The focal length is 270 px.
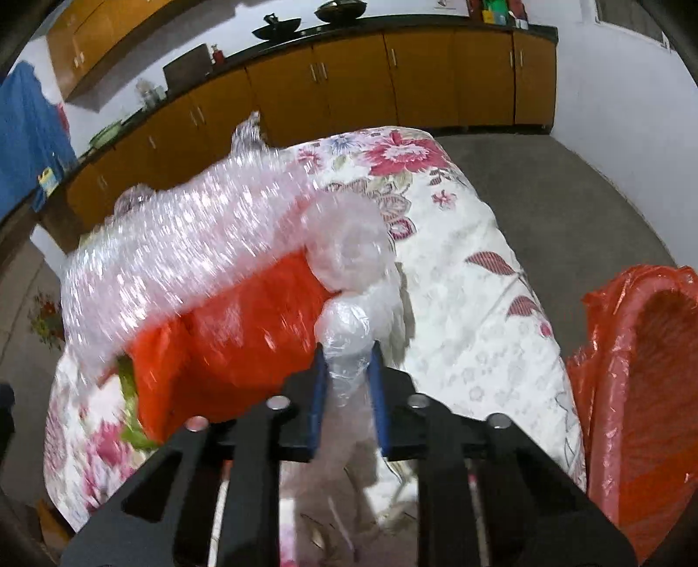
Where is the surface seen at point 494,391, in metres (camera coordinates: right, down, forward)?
(0.074, 0.055, 0.115)

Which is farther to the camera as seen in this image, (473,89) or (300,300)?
(473,89)

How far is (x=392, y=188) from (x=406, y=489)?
242 mm

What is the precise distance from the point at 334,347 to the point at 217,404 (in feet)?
0.191

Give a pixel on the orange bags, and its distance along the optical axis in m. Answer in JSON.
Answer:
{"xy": [236, 340], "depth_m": 0.104}

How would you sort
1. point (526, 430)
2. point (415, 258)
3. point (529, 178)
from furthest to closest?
point (529, 178)
point (415, 258)
point (526, 430)

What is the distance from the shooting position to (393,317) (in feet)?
0.425

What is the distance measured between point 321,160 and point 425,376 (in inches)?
11.38

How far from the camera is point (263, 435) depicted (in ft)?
0.204

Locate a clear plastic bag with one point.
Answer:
(349, 271)

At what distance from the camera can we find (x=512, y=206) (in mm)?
934

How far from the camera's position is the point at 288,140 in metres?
1.422

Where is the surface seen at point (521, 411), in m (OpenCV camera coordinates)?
(0.087, 0.064, 0.103)

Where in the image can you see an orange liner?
(633, 349)

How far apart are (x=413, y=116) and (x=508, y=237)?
0.976 metres

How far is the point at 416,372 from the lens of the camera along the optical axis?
13.4 cm

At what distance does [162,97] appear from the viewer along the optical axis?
4.285 ft

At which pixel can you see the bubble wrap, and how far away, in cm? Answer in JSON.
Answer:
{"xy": [183, 244], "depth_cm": 11.1}

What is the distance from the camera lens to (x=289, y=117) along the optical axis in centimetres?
130.9

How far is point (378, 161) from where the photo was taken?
0.945ft

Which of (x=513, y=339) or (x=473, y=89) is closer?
(x=513, y=339)
